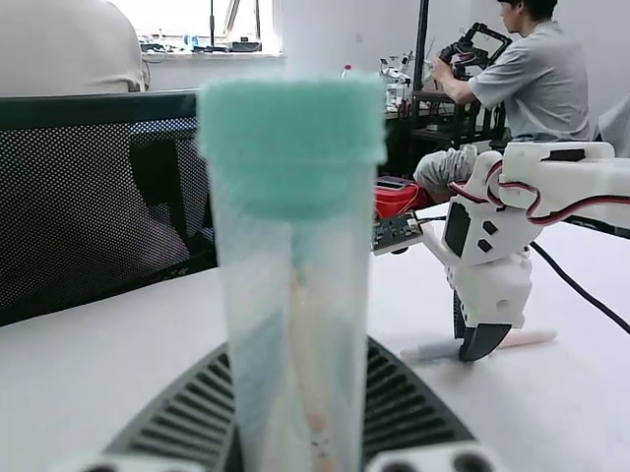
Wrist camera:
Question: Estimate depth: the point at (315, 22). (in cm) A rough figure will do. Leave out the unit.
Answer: 257

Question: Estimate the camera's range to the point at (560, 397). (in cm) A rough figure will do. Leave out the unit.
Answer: 32

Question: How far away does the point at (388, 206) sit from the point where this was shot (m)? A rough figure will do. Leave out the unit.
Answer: 2.07

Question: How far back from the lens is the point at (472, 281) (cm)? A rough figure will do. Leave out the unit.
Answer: 31

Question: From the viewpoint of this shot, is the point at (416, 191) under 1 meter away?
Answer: Nope

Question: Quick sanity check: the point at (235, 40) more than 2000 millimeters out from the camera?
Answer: Yep

